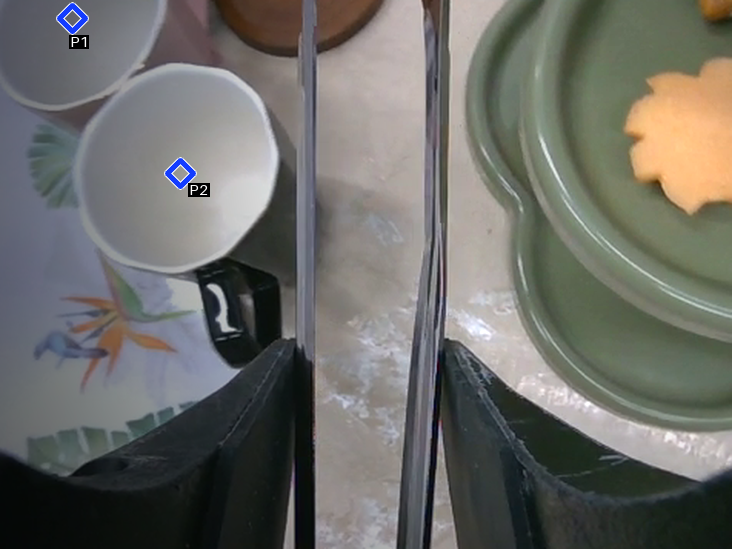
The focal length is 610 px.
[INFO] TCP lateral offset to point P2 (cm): left 8
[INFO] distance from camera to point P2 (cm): 25
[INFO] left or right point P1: left
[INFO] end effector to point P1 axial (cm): 18
